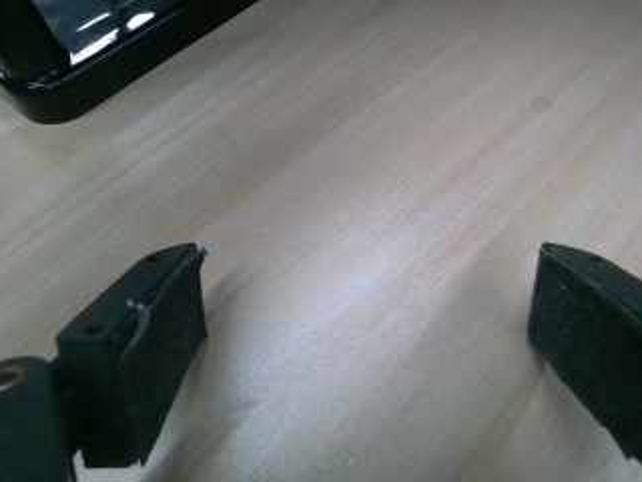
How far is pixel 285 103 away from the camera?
13.9cm

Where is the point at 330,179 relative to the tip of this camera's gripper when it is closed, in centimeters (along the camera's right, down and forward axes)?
(-0.8, -2.5, 1.2)

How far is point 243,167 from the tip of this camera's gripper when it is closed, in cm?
4.6

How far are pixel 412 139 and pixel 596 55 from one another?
79 mm

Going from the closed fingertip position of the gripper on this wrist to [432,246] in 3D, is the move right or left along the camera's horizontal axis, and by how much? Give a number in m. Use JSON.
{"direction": "right", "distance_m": 0.018}

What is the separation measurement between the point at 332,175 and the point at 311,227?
1.8 cm

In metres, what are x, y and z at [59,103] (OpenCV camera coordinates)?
(-0.078, -0.041, 0.130)

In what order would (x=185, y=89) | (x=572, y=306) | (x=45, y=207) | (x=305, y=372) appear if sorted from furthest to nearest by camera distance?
(x=185, y=89)
(x=45, y=207)
(x=305, y=372)
(x=572, y=306)

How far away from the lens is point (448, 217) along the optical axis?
119 mm

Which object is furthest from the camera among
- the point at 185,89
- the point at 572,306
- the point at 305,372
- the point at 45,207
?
the point at 185,89

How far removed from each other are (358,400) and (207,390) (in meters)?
0.034

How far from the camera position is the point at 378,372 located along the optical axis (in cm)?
9.9

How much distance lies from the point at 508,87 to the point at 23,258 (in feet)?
0.501

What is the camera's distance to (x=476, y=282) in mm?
109

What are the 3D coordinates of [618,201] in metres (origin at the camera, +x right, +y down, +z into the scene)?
(0.084, -0.011, 0.121)

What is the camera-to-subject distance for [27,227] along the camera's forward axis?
11.7 centimetres

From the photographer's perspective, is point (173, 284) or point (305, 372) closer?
point (173, 284)

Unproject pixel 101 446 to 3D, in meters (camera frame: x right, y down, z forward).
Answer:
(-0.031, 0.029, 0.061)

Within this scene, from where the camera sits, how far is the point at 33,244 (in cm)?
11.5

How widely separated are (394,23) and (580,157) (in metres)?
0.081

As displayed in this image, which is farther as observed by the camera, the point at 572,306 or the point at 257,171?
the point at 257,171

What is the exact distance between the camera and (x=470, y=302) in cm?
10.7

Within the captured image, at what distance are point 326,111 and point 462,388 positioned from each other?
9.0 cm

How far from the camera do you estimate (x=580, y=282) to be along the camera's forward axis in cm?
7.2

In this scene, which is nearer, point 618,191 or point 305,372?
point 305,372

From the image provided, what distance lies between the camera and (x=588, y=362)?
7.2 cm

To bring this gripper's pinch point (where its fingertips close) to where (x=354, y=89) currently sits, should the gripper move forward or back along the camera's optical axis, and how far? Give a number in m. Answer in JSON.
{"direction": "forward", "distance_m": 0.029}
